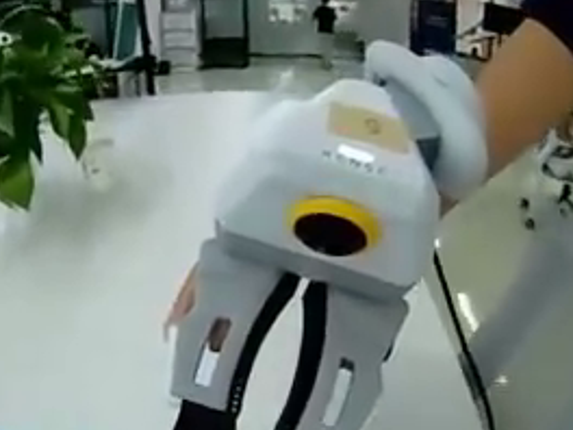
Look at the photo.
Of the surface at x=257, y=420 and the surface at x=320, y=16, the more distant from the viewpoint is the surface at x=320, y=16.
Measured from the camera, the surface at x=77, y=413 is 12.8 in away.
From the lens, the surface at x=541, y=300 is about 13.9 in away.
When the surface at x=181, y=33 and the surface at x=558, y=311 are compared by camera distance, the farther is the surface at x=181, y=33.
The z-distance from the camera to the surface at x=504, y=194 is 115.6 in.
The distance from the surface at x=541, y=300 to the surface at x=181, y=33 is 259.9 in.
